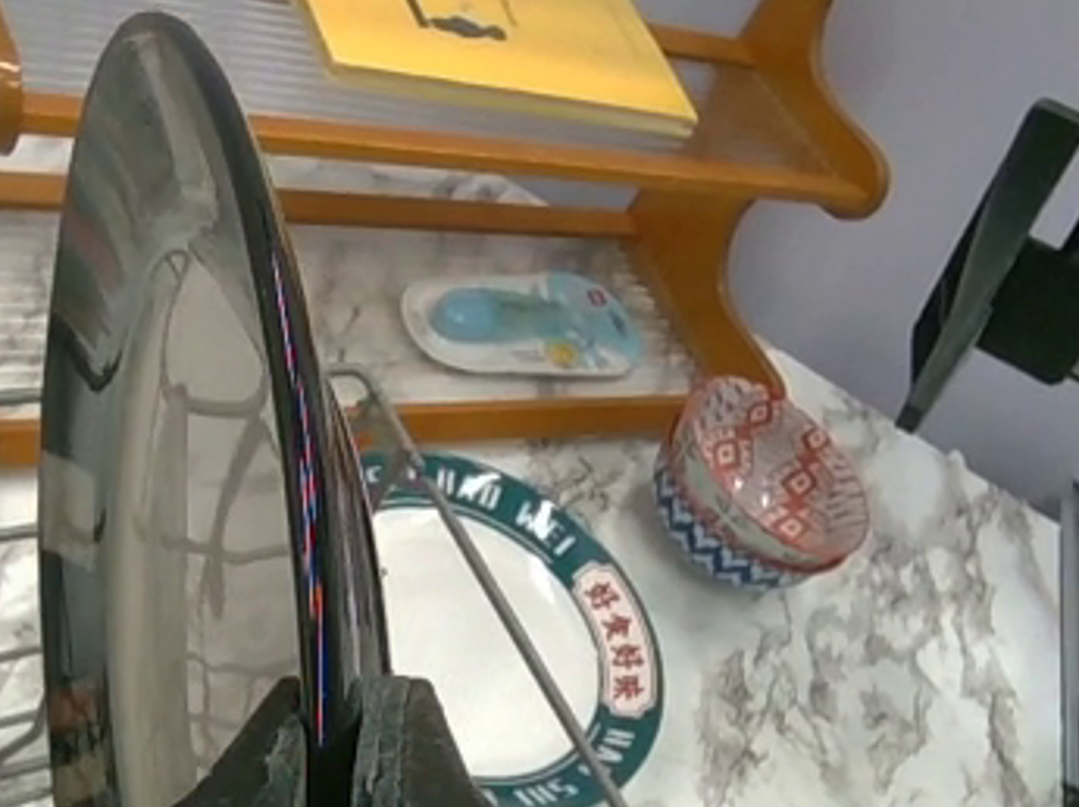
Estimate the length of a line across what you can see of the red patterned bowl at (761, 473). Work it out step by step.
Actual span ≈ 11.6 cm
Opposite edges: (688, 401), (845, 558)
Apparent span = √((845 - 688)² + (558 - 401)²) = 222 px
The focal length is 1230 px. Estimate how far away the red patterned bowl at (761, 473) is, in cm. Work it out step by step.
Depth = focal length · actual span / apparent span = 1230 · 11.6 / 222 = 64.3 cm
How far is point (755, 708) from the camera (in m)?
0.629
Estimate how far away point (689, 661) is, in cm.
63.1
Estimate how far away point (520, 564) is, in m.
0.618
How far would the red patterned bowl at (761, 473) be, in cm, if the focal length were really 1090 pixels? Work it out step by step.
Depth = focal length · actual span / apparent span = 1090 · 11.6 / 222 = 57.0 cm
